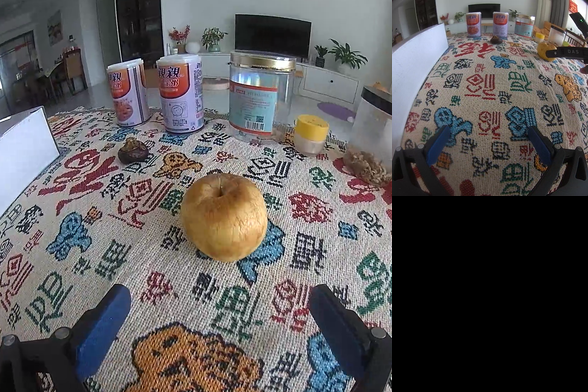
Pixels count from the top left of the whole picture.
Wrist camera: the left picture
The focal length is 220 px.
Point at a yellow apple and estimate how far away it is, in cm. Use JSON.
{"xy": [224, 217], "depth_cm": 13.9}
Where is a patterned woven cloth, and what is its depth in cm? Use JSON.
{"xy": [286, 228], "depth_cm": 19.2}
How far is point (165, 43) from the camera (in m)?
2.062
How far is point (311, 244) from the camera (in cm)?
18.2
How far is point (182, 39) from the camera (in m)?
2.057
